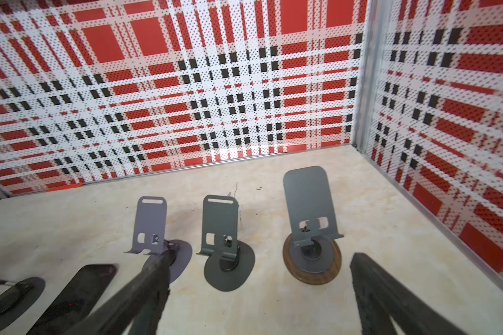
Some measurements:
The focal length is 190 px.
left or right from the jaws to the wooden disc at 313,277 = right
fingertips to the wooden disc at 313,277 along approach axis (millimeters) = 114
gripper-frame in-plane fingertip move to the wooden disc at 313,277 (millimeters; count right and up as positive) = 80, -178
